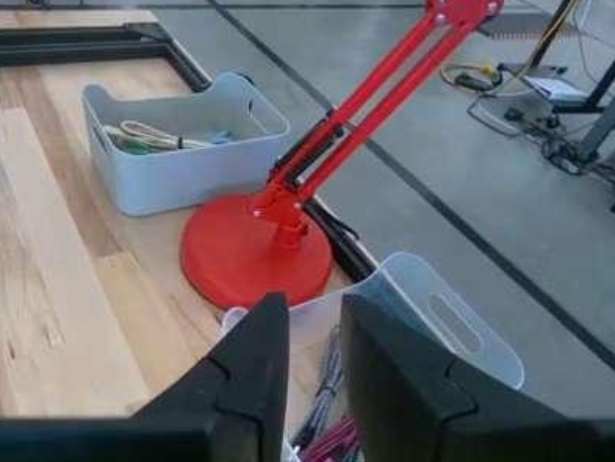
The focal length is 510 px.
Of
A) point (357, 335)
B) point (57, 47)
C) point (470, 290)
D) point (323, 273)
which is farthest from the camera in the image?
point (470, 290)

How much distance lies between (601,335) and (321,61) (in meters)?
2.211

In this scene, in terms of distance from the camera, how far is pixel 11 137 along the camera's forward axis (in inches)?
21.64

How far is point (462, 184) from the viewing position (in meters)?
2.625

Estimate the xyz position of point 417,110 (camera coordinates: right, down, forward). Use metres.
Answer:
(0.641, -0.716, 3.105)

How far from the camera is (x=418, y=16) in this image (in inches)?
175.95

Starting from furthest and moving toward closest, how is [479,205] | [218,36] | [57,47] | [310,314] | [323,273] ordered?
[218,36] → [479,205] → [57,47] → [323,273] → [310,314]

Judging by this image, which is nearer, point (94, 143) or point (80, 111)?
point (94, 143)

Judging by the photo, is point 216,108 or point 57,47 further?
point 57,47

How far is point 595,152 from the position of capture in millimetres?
3149

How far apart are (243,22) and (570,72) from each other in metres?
2.318

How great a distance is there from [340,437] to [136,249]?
0.251 meters

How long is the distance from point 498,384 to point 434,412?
0.040 feet

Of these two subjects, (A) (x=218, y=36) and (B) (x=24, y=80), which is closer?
(B) (x=24, y=80)

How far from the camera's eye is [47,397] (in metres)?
0.353

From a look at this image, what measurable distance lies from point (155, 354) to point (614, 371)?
2025mm

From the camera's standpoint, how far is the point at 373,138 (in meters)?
2.712

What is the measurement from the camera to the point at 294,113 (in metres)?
2.767

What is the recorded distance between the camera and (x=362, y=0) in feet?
14.428

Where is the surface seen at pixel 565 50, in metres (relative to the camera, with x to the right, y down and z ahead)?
(1.844, -1.295, 3.824)

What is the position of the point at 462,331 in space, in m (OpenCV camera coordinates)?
(0.125, 0.082, 0.431)

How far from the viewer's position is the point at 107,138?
46.3cm

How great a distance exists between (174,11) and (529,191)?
2448 mm
